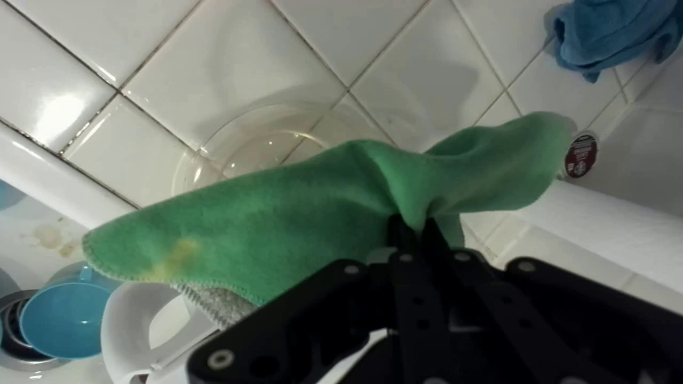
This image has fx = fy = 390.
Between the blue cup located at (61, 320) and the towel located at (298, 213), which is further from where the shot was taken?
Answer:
The blue cup lies farther out.
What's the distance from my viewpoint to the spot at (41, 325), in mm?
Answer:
The camera is 427 millimeters from the spot at (41, 325).
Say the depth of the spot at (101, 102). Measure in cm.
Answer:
It's 24.7 centimeters away.
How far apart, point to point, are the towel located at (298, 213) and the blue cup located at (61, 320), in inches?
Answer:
About 17.0 inches.
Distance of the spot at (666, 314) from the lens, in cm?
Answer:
The camera is 9.9 centimeters from the spot at (666, 314).
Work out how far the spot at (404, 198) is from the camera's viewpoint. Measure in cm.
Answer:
I'd estimate 15.1 centimeters.
